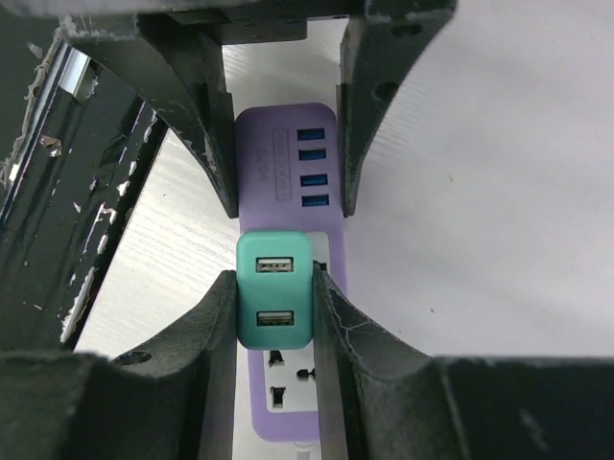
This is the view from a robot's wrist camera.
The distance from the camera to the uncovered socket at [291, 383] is 7 inches.
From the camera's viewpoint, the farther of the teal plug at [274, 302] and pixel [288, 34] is pixel [288, 34].
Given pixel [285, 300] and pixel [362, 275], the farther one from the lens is pixel [362, 275].
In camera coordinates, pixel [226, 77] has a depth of 9 inches.
